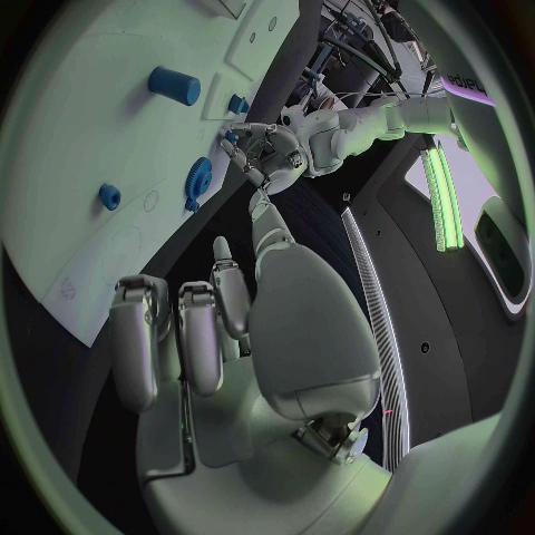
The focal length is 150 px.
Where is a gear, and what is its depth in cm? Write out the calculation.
Position in the image: (198, 180)
Edge pixels: (187, 209), (207, 158)
Size in pixels = √((207 - 187)² + (209 - 158)²) = 55 px
Physical size ≈ 7.8 cm
Distance from the camera = focal length · physical size / size in pixels = 150 · 7.8 / 55 = 21.3 cm
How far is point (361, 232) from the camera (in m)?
1.994
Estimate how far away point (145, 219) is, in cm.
15.0
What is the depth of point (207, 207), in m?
0.381
